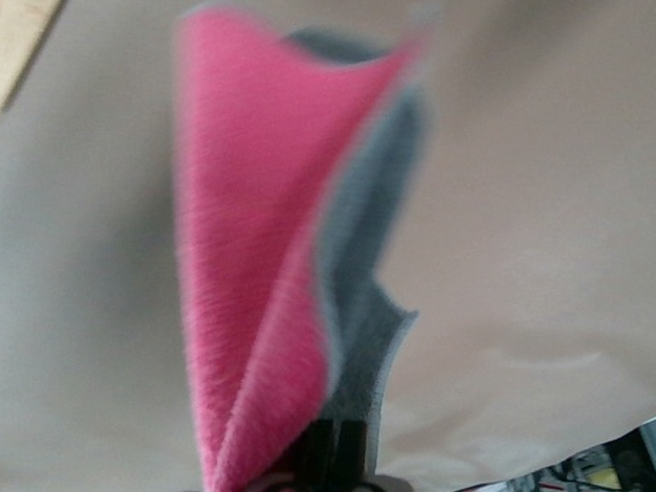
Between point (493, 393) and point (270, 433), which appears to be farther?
point (493, 393)

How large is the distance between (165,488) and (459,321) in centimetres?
60.0

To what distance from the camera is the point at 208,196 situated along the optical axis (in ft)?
0.674

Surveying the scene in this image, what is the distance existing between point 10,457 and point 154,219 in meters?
0.563

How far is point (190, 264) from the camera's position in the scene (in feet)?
0.650

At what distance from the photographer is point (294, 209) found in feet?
0.646

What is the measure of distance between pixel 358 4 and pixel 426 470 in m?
0.728

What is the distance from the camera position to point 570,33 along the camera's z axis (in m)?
0.383

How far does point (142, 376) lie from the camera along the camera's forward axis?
0.691 m

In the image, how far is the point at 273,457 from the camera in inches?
5.66

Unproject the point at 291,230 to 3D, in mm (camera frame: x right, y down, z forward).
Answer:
(-12, -5, 195)

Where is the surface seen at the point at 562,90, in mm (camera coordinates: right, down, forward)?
(183, -122, 413)

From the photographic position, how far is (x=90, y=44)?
405mm

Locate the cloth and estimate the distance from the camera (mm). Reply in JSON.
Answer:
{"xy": [260, 237], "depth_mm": 197}

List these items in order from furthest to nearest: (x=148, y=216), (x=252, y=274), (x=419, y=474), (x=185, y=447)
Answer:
(x=419, y=474) → (x=185, y=447) → (x=148, y=216) → (x=252, y=274)

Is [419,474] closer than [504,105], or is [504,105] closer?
[504,105]

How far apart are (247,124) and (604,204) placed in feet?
1.310

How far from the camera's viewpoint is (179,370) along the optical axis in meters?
0.680
